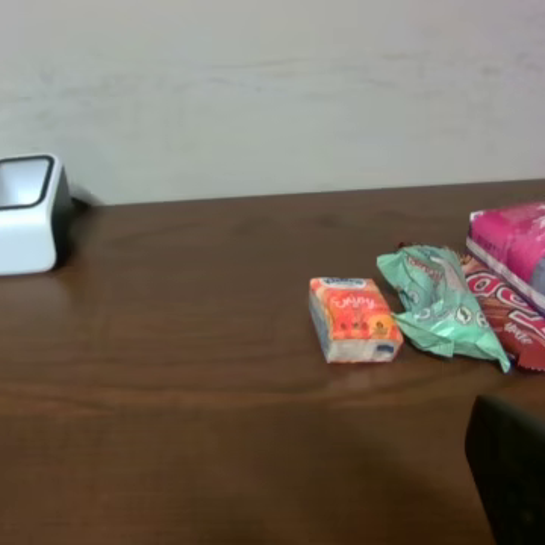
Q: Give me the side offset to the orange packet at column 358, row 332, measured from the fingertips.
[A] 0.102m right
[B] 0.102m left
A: A
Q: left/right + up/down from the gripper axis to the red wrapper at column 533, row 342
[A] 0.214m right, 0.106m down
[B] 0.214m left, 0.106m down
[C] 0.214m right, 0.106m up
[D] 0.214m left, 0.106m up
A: A
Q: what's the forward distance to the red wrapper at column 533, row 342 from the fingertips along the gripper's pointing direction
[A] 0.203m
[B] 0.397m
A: A
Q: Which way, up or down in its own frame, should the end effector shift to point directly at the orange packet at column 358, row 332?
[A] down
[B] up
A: A
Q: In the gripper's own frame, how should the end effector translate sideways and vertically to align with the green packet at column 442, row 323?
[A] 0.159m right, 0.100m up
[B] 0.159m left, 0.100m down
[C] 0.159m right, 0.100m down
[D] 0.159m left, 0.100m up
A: C
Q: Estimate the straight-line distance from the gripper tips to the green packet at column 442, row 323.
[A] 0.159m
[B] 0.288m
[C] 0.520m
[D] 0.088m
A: B
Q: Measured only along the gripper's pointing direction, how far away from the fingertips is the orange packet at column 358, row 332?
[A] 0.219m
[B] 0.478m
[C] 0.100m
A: A
